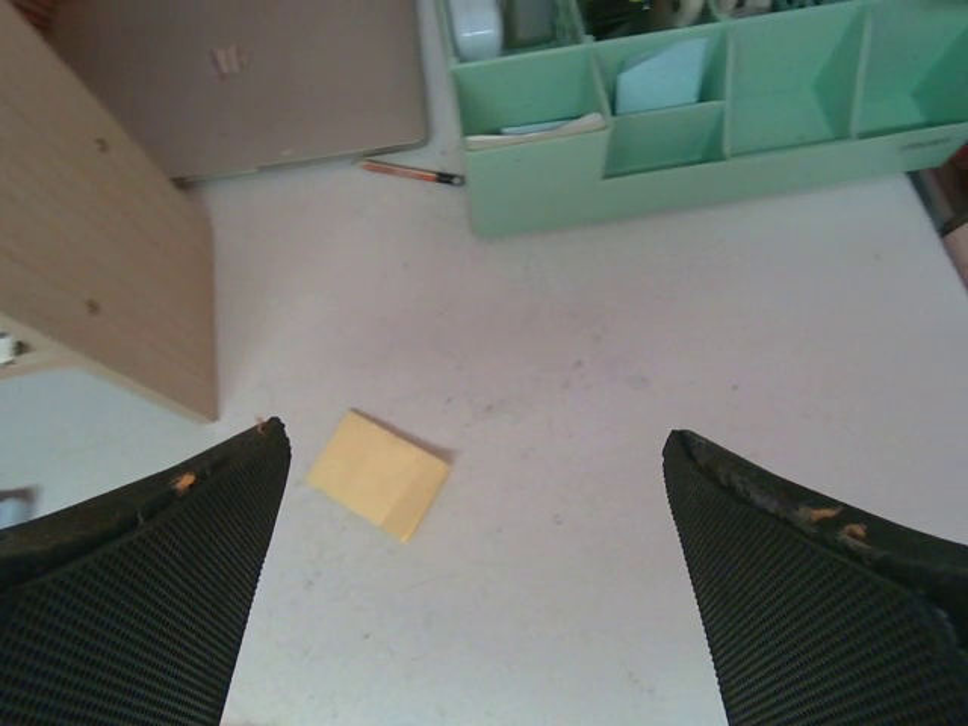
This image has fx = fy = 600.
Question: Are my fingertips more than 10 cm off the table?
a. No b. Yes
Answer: b

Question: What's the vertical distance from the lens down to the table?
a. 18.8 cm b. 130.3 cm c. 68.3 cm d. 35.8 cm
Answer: d

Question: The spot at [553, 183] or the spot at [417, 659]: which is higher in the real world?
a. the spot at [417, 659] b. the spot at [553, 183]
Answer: b

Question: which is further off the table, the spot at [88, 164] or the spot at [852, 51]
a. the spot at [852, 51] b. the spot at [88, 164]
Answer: b

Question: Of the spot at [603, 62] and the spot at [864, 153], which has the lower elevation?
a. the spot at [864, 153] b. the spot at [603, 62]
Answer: a

